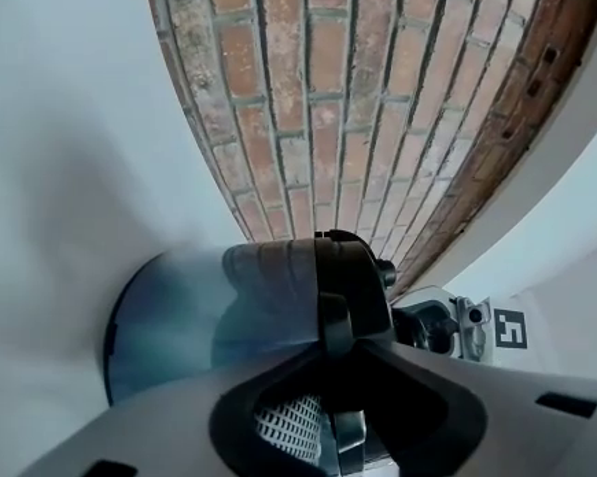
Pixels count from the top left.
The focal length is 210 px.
**closer one? point 273,222 / point 232,184**
point 232,184

**closer one? point 496,121 / point 378,204**
point 496,121

**closer one? point 231,222 / point 490,93**
point 490,93

**I'd like the distance from the camera to point 512,209. In cm, please. Leave out the unit.**
33.6

